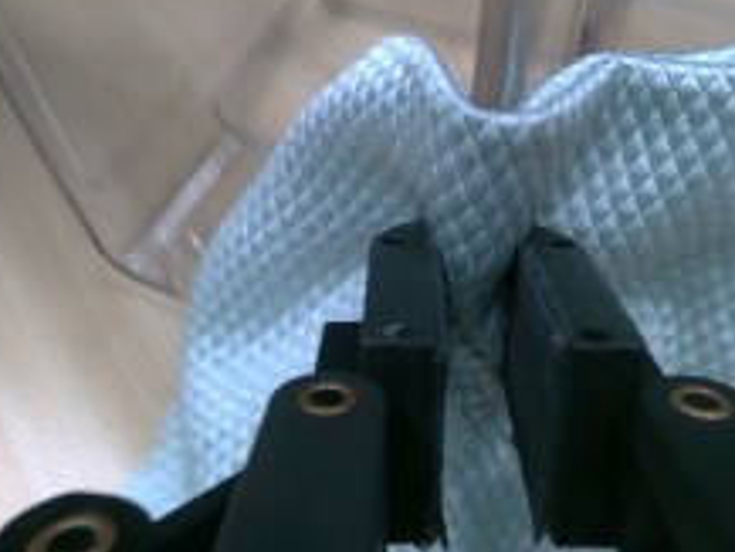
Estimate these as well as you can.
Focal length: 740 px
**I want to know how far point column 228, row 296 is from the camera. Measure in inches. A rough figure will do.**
Its depth is about 5 inches.

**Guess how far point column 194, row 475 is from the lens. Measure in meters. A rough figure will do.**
Estimated at 0.13 meters.

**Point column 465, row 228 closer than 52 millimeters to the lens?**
No.

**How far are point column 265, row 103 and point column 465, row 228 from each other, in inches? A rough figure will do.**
5 inches or so.

